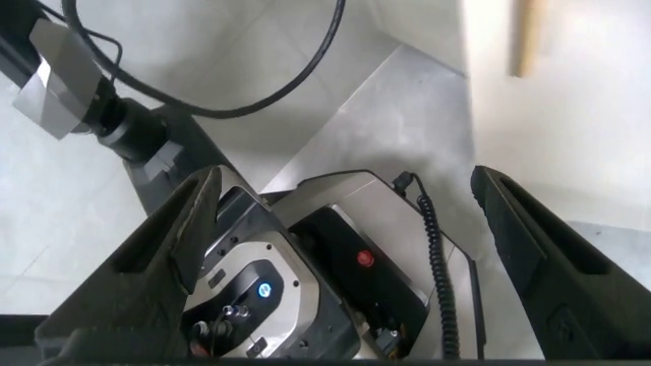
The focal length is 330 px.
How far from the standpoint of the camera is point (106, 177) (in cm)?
73.8

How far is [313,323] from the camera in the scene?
469 millimetres

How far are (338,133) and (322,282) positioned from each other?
572 millimetres

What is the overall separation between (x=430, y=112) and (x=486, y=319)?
0.500m

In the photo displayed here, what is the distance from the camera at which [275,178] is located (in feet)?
3.439

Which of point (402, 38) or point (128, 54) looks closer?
point (128, 54)

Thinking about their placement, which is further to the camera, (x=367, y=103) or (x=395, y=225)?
(x=367, y=103)

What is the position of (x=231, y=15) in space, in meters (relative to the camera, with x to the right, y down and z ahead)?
(-0.185, -0.327, 0.650)

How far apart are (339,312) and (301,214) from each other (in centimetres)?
24.0

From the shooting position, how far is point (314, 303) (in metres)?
0.476

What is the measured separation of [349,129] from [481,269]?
0.499 meters

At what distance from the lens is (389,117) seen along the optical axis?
910 millimetres

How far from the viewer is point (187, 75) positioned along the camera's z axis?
693 mm

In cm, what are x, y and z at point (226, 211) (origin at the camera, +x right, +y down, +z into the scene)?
(-16.8, 5.0, 56.3)

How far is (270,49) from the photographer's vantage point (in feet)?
2.448

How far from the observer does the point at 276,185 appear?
104.2cm

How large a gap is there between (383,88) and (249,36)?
0.406m

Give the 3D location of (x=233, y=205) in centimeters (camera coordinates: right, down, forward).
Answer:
(-15.6, 4.0, 56.6)

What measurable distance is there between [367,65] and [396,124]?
0.629ft

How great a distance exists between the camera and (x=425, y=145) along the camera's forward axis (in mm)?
841
